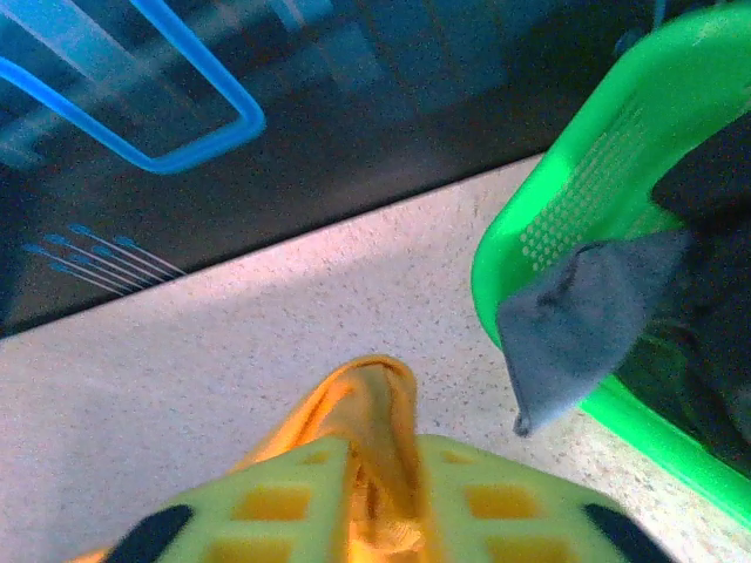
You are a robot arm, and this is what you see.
> What lateral offset do the fingertips have to make up to be aligned with the grey cloth at pixel x=587, y=316 in mm? Just the number. Positive means right.
124
> Tell me the along-axis distance from the gripper's tips to the grey cloth at pixel x=587, y=316. In mm, please. Just the number.
171
